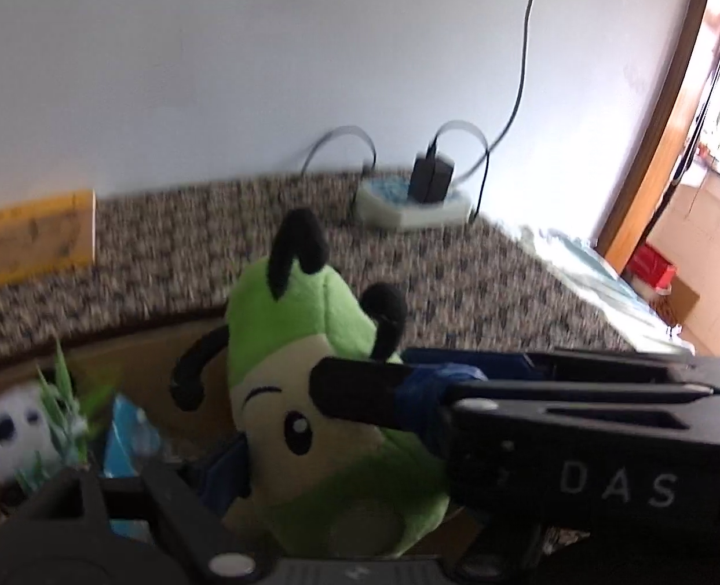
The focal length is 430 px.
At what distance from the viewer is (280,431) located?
0.127 m

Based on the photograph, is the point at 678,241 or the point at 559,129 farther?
the point at 678,241

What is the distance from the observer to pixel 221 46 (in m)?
0.502

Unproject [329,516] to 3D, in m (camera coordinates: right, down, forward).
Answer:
(-0.009, 0.067, 0.117)

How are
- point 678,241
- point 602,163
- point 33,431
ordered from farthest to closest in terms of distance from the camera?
point 678,241 → point 602,163 → point 33,431

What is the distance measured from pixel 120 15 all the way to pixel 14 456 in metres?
0.520

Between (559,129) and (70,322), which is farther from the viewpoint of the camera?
(559,129)

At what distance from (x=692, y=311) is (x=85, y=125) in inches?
117.45

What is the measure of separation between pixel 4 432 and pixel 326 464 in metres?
0.161

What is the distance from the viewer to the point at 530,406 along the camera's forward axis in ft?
0.238

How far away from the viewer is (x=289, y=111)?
62.1 cm

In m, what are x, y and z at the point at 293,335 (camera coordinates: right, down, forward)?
(-0.021, 0.014, 0.137)

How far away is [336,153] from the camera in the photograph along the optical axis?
710 millimetres

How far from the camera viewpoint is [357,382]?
11.4 cm

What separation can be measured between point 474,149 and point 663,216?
6.919 feet

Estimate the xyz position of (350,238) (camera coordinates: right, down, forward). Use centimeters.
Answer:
(-1.2, -6.8, 54.4)

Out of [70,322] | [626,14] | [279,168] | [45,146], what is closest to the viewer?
[70,322]

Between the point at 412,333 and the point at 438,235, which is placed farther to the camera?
the point at 438,235

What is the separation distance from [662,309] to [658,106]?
153.8 centimetres

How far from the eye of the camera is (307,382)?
127 mm

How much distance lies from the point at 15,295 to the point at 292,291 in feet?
1.280

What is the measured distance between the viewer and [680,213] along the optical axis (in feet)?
6.822

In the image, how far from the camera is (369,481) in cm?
11.5
